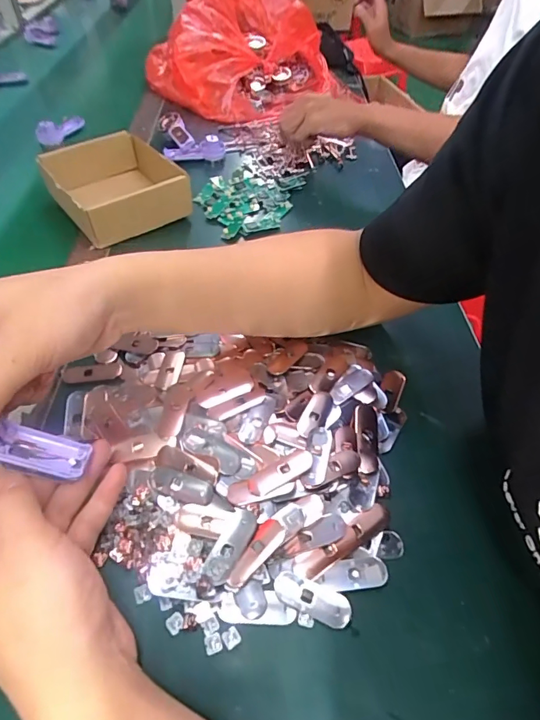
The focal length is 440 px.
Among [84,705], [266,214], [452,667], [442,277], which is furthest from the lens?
[266,214]

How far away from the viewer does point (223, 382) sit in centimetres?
38.5

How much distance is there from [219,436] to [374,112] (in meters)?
0.514

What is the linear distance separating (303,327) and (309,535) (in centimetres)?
17.5

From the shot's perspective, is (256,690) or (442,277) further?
(442,277)

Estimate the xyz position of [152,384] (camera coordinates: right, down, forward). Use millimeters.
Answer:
(-102, 21, 386)

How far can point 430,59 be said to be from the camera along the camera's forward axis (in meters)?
1.139

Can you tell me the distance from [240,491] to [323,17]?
125.6cm

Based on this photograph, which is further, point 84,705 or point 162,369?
point 162,369

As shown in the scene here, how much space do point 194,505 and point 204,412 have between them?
7.7 cm

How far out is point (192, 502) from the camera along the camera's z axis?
31.4 cm

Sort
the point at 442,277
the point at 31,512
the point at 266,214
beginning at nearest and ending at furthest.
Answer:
the point at 31,512 → the point at 442,277 → the point at 266,214

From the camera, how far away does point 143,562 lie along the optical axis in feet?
0.969

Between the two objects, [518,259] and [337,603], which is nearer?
[518,259]

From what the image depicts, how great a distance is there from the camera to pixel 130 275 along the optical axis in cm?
30.0

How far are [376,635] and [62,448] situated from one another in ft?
0.768

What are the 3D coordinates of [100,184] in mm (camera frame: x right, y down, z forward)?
(-232, -242, 611)

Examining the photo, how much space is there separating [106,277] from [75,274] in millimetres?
19

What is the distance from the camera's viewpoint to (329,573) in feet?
0.975

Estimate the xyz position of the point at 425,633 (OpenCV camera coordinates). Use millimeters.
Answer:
(98, 173, 280)

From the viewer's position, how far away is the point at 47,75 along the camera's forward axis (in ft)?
3.475

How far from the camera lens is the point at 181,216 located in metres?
0.560

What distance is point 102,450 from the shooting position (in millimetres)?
314
